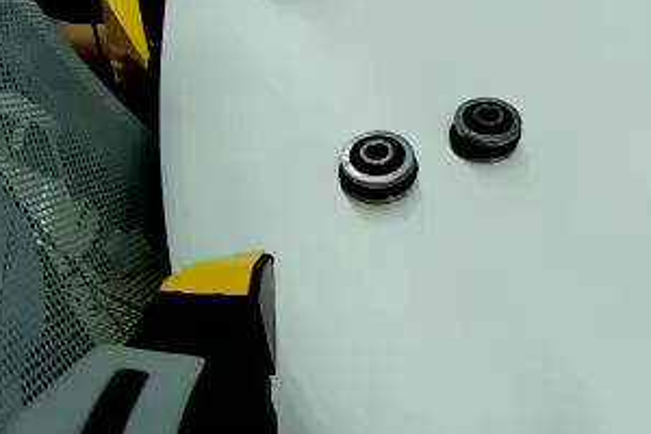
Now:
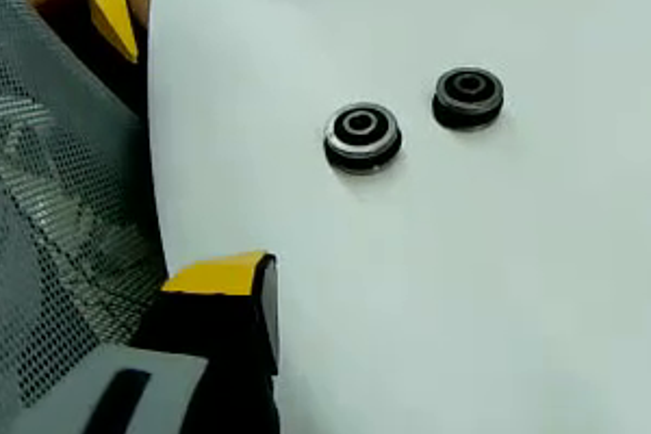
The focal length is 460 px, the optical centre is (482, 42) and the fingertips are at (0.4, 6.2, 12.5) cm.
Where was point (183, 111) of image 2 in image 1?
[194, 124]
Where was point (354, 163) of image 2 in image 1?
[369, 193]
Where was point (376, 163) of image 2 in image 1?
[392, 194]
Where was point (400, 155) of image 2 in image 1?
[416, 186]
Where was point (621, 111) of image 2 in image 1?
[637, 143]
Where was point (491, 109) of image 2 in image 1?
[509, 142]
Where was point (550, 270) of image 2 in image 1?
[561, 300]
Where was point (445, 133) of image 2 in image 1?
[462, 163]
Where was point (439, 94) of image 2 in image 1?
[457, 124]
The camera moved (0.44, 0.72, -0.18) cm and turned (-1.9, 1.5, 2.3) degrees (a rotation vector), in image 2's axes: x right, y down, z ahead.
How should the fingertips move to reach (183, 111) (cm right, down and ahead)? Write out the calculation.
Match in image 1: (194, 124)
Lens distortion: too large to triangulate
Estimated depth ≈ 26.3 cm
Right of the camera ≈ -20.4 cm
Down from the camera ≈ 4.7 cm
Offset = (right, down, depth) - fingertips = (-20.4, 4.7, 26.3) - (0.4, 6.2, 12.5) = (-20.8, -1.5, 13.8) cm
Between the fingers? no
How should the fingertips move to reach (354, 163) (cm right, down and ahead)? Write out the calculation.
Match in image 1: (369, 193)
Lens distortion: too large to triangulate
Estimated depth ≈ 23.4 cm
Right of the camera ≈ -6.8 cm
Down from the camera ≈ 6.5 cm
Offset = (right, down, depth) - fingertips = (-6.8, 6.5, 23.4) - (0.4, 6.2, 12.5) = (-7.2, 0.3, 10.9) cm
Between the fingers? no
